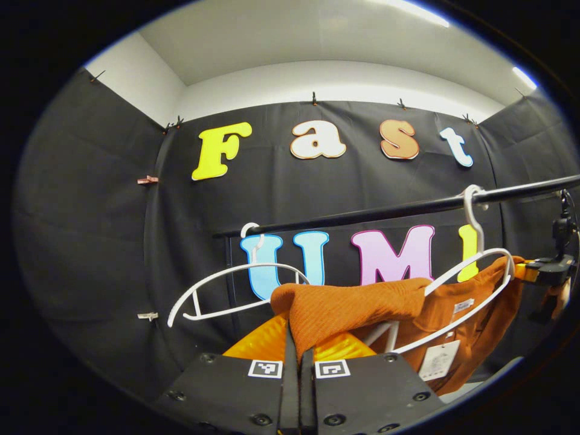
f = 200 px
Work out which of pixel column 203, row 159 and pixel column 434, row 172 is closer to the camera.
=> Going with pixel column 434, row 172.
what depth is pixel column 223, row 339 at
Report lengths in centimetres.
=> 64.6cm or so.
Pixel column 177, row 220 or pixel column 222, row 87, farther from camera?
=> Probably pixel column 222, row 87.
